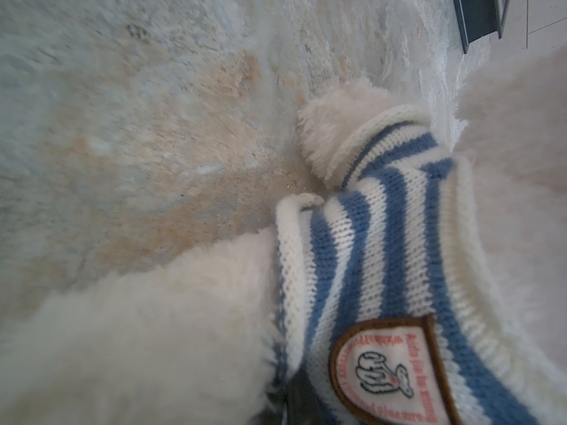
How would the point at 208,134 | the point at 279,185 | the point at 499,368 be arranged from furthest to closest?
1. the point at 279,185
2. the point at 208,134
3. the point at 499,368

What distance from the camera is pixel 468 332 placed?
0.06 m

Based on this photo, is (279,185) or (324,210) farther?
(279,185)

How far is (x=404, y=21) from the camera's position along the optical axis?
22.3cm

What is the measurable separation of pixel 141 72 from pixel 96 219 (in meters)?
0.05

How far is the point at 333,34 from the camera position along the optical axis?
15.7 cm

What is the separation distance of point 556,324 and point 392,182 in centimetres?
5.8

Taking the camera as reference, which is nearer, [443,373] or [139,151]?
[443,373]

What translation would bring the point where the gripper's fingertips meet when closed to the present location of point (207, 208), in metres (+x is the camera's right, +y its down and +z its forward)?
(-0.031, -0.058, 0.009)

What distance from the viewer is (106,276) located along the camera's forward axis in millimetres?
75

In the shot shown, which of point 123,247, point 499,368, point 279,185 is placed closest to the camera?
point 499,368

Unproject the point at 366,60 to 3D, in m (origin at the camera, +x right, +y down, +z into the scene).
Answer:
(0.062, -0.104, 0.182)

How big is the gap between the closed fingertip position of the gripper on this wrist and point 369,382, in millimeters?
34

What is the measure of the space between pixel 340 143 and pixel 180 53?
76mm

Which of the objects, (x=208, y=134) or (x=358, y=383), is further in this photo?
(x=208, y=134)

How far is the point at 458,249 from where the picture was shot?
0.231 feet

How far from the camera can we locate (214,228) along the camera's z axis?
0.10 m

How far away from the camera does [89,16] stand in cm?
7.8

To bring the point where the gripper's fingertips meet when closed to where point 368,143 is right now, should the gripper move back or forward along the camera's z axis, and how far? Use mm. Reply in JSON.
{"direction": "forward", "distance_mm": 18}

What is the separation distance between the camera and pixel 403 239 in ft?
0.26

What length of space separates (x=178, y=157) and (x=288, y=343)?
7.5 centimetres

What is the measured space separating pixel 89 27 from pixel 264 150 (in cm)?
7.0

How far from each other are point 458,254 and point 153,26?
12.5 cm

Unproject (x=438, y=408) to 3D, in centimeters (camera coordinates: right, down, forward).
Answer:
(4.4, 5.1, 6.4)

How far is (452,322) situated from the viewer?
66mm

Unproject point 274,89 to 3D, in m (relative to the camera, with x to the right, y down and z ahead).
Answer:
(-0.005, -0.058, 0.124)

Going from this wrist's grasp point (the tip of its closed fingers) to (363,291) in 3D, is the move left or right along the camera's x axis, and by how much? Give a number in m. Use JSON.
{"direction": "right", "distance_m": 0.028}
